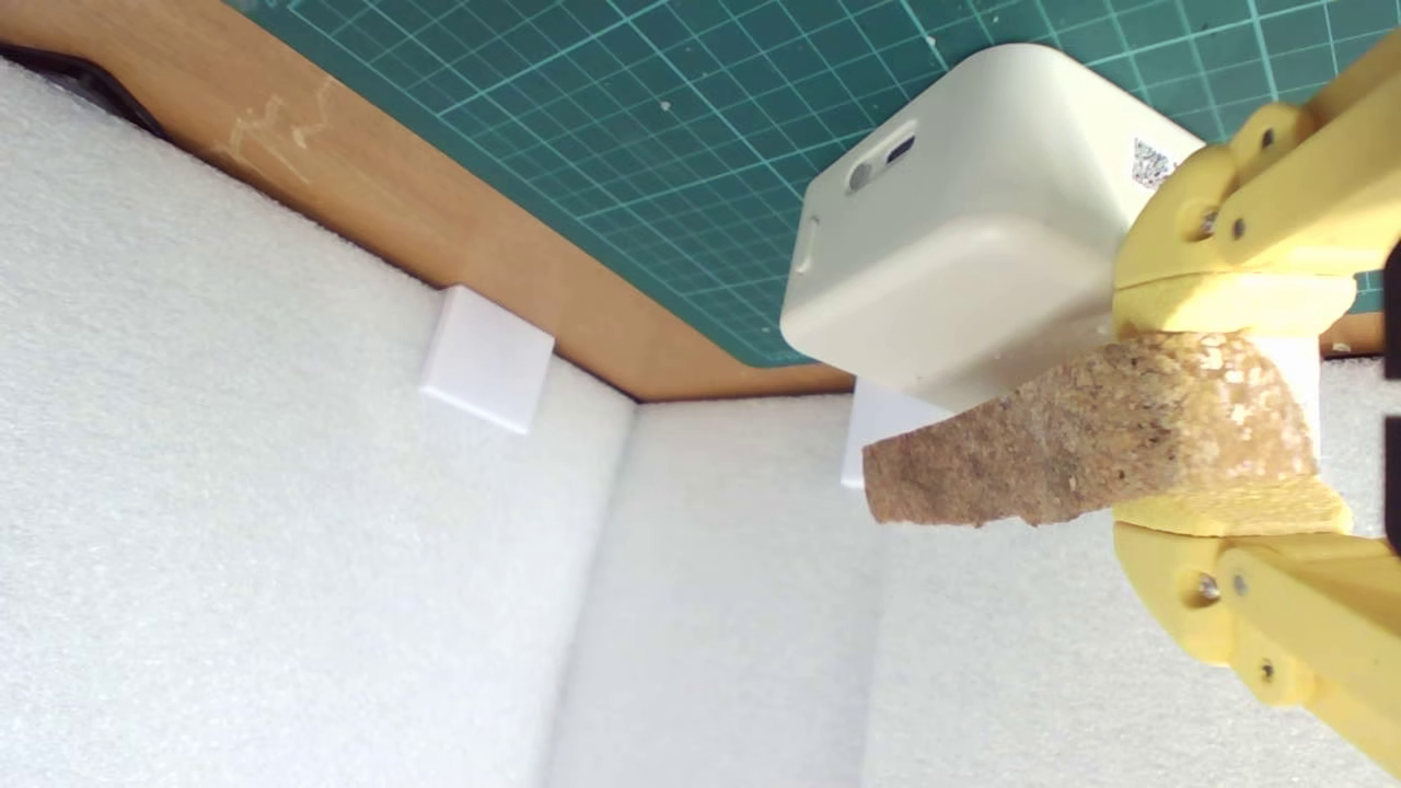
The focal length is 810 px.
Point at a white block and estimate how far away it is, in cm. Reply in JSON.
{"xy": [963, 229], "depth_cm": 21.3}
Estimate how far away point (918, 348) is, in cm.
27.2
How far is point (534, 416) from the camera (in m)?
0.530
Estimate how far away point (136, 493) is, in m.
0.363
